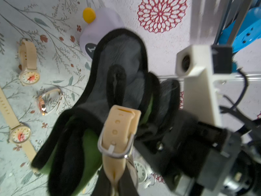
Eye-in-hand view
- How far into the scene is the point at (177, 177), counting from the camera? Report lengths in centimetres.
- 10.4 centimetres
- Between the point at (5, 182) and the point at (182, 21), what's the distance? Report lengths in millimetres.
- 641 millimetres
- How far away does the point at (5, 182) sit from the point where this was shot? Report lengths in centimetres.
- 16.9 centimetres
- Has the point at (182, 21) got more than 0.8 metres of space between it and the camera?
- no
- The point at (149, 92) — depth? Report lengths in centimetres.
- 11.6 centimetres
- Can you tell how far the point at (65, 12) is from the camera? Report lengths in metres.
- 0.250 metres
